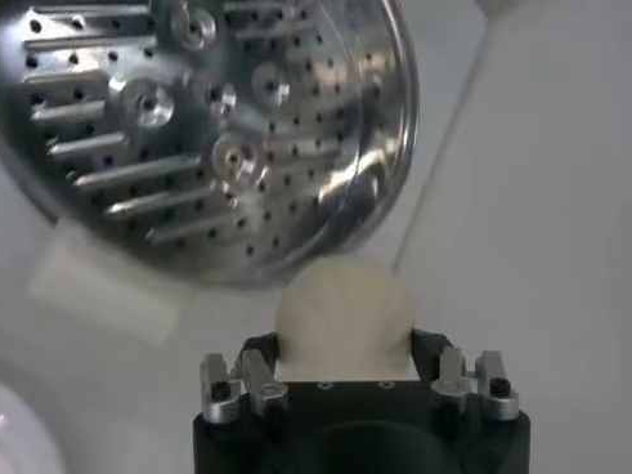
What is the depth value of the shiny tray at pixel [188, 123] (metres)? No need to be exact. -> ~0.33m.
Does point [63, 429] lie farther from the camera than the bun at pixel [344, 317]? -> Yes.
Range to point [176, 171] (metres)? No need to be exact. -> ~0.32m.
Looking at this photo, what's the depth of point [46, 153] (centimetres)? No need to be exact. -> ~28cm.
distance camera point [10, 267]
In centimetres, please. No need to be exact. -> ~38cm.
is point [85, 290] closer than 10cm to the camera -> No.
